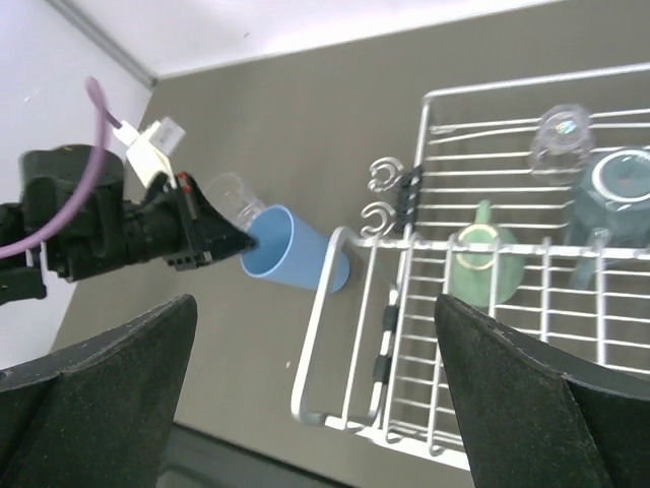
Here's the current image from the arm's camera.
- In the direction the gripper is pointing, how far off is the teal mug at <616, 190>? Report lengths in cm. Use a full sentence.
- Only counting the approach direction, the teal mug at <616, 190> is forward of the fingertip plane by 15.7 cm.
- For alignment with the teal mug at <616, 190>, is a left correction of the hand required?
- No
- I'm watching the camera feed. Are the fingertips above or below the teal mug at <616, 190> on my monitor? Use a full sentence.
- The fingertips appear below the teal mug at <616, 190> in the photo.
